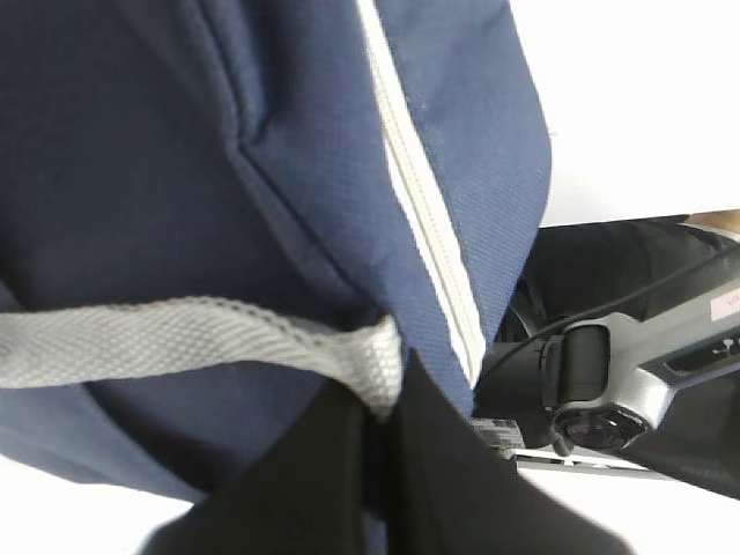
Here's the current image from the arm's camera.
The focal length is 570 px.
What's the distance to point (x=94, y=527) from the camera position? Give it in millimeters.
275 millimeters
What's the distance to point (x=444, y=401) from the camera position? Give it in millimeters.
94 millimeters
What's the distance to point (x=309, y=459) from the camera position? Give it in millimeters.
75 millimeters
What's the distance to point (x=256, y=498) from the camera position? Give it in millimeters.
64 millimeters
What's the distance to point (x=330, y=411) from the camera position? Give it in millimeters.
89 millimeters
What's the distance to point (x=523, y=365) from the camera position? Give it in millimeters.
515 millimeters
